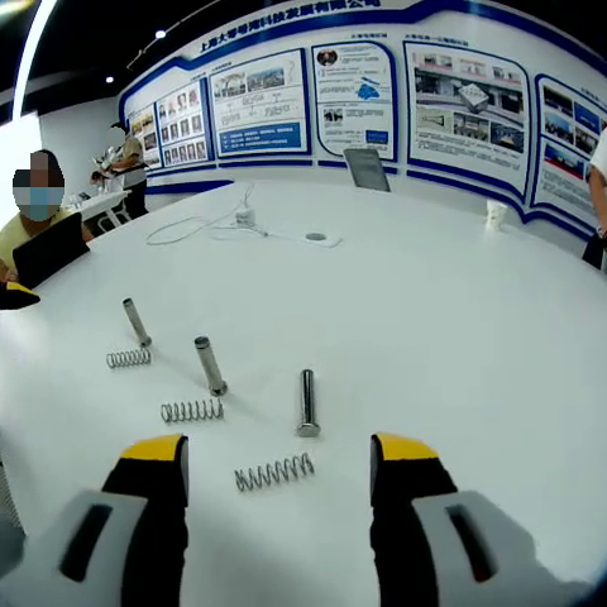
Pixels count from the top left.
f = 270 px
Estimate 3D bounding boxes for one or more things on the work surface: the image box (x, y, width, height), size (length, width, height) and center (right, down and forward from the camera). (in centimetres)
metal pin: [297, 369, 23, 69]; [5.6, 1.4, 1.6]; [0.4, 7.7, 19.7] cm
metal pin: [195, 336, 33, 60]; [1.5, 0.9, 5.7]; [-7.2, 5.3, 19.7] cm

